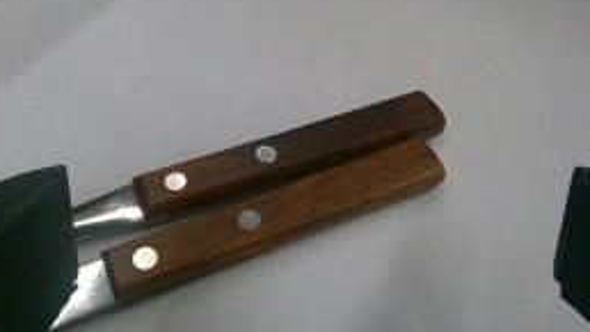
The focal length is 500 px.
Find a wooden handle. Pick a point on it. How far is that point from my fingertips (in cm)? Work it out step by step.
Where the fingertips would meet: at (312, 182), depth ~ 11.4 cm
Wooden handle: at (248, 227), depth ~ 13.0 cm
Forward = object depth - fingertip depth = 13.0 - 11.4 = 1.6 cm
Right of the fingertips ~ -1.5 cm
Down from the fingertips ~ 1.3 cm
Total distance = sqrt(forward**2 + right**2 + down**2) = sqrt(1.6**2 + (-1.5)**2 + 1.3**2) = 2.5 cm
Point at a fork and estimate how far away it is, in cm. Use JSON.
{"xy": [184, 188], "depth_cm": 13.4}
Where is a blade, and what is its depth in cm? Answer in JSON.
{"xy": [92, 298], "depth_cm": 11.9}
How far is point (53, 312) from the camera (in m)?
0.08
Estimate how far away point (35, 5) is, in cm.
18.7
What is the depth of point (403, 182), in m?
0.14
